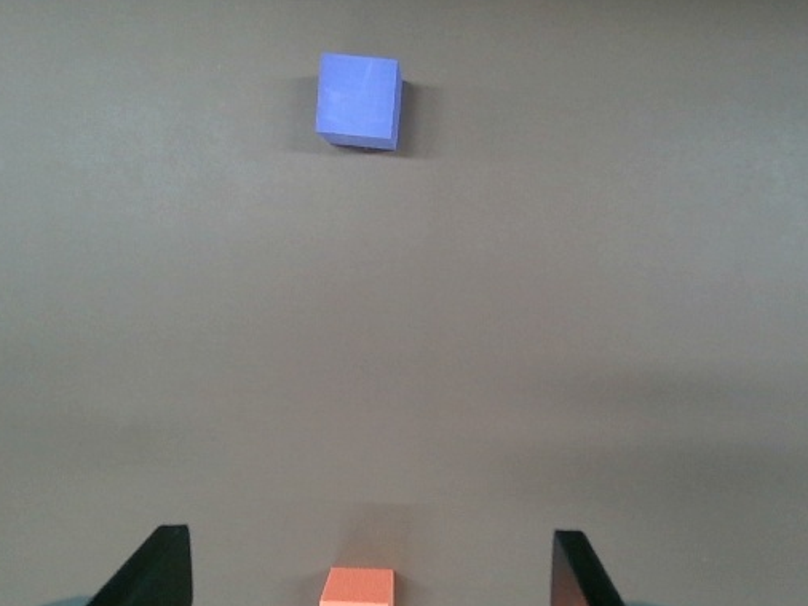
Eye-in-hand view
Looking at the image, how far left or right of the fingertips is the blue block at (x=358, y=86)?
Roughly 3.1 centimeters to the left for the blue block at (x=358, y=86).
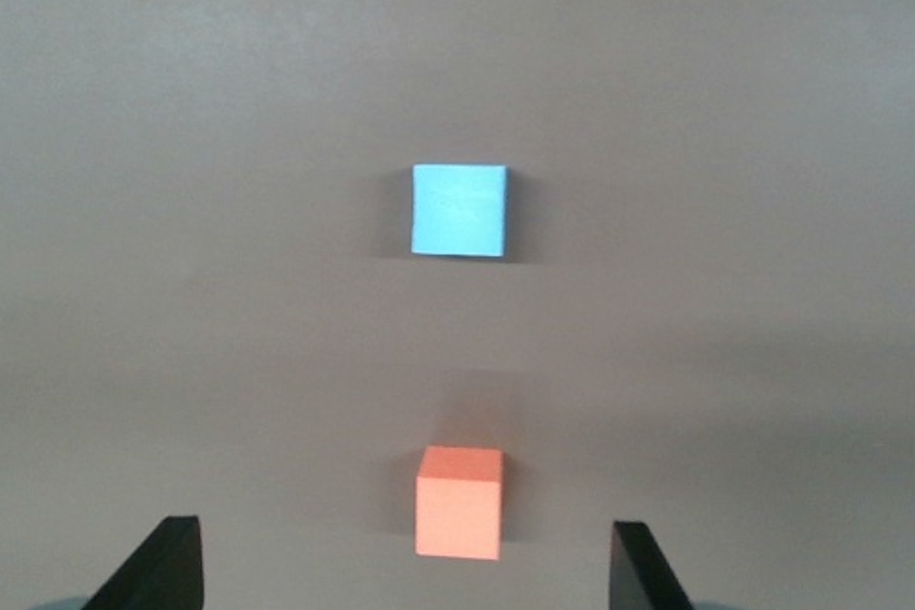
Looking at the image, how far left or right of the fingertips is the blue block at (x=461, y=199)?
Roughly 1.5 centimeters to the right for the blue block at (x=461, y=199).
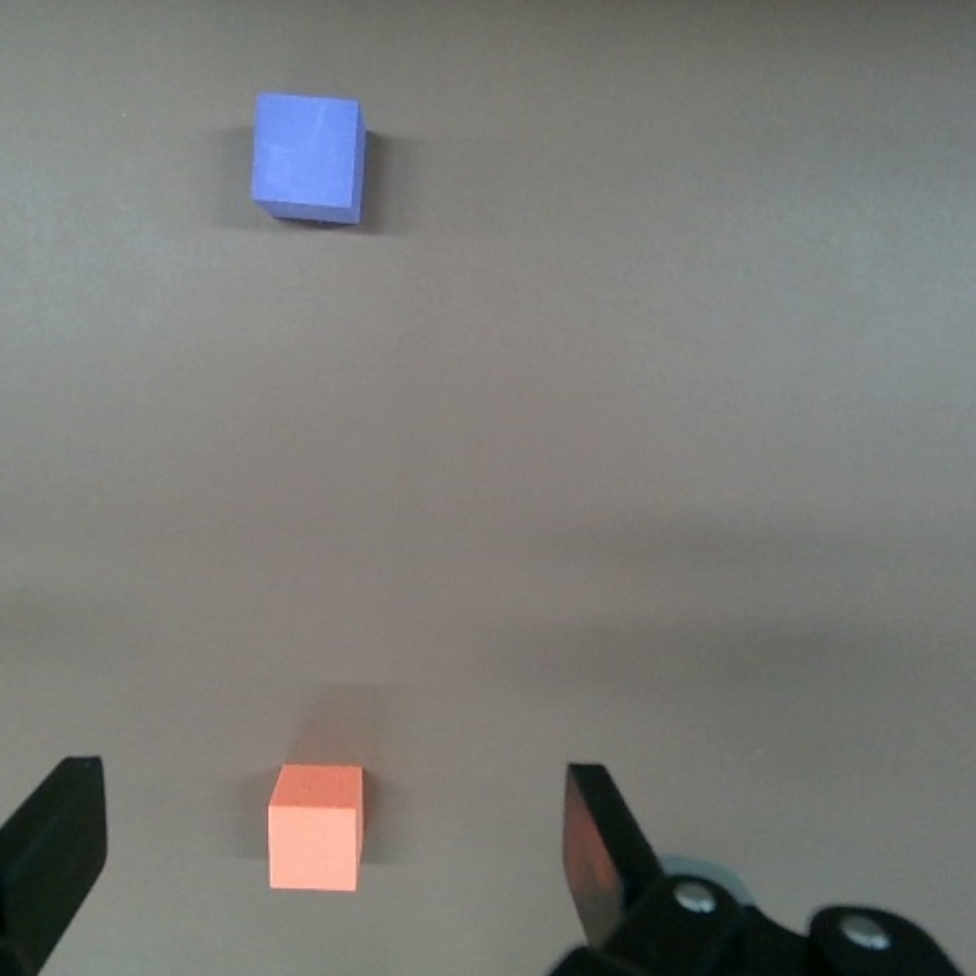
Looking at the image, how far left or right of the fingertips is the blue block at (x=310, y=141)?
Roughly 3.4 centimeters to the left for the blue block at (x=310, y=141).
